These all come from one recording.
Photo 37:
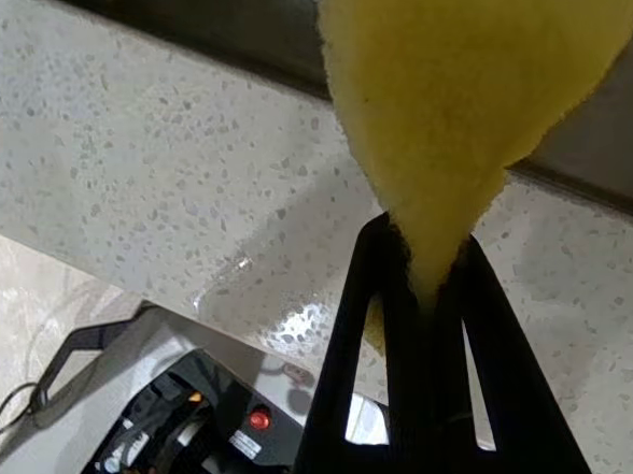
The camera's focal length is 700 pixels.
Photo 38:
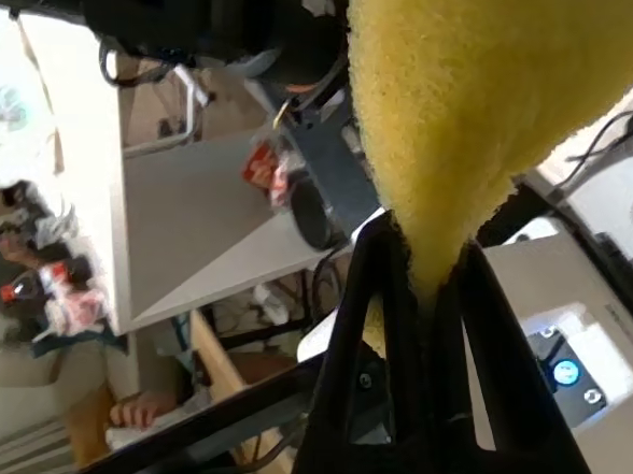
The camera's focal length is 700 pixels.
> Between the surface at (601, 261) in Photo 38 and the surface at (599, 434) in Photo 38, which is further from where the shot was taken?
It's the surface at (601, 261) in Photo 38.
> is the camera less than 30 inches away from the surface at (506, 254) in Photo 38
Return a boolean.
true
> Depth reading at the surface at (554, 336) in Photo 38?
About 16.0 inches.
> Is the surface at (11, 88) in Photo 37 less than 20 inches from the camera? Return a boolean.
true
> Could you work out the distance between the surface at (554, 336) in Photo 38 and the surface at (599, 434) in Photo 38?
It comes to 2.5 inches.
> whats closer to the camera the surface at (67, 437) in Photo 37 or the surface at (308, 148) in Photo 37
The surface at (308, 148) in Photo 37 is in front.
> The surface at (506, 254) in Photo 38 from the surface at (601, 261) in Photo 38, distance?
Roughly 4.2 inches in a straight line.
